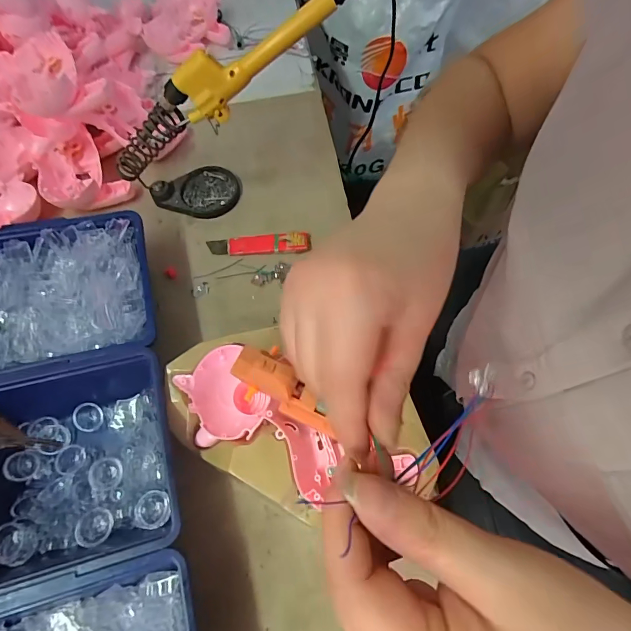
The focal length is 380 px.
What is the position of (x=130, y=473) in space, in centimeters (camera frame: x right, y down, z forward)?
(-14.8, 12.6, 30.1)

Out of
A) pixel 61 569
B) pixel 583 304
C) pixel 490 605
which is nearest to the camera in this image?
pixel 490 605

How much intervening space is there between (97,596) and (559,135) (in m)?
0.403

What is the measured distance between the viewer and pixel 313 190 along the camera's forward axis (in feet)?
1.451

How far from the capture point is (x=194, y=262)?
0.405 m

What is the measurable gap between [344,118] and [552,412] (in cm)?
70.2

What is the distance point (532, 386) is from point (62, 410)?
37.1 centimetres

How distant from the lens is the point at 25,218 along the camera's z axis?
406 millimetres

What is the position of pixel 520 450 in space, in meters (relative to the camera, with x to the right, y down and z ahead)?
(0.144, 0.095, 0.273)

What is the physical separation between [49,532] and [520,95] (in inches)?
18.44

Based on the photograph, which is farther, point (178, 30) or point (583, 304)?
point (178, 30)

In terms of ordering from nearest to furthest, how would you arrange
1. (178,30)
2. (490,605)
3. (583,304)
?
1. (490,605)
2. (583,304)
3. (178,30)

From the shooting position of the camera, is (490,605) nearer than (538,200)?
Yes

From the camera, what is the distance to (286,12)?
694 millimetres

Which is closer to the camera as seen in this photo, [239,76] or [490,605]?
[490,605]

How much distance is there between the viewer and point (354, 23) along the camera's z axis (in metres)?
0.629

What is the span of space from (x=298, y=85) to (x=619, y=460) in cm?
51.6

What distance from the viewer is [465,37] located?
883mm

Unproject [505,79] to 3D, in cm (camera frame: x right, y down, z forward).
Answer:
(13.2, -16.5, 27.4)

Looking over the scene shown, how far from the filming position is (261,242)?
405 mm

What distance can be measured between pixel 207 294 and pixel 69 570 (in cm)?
23.9

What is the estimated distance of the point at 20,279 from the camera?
33.0cm

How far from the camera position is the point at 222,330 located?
0.367 meters
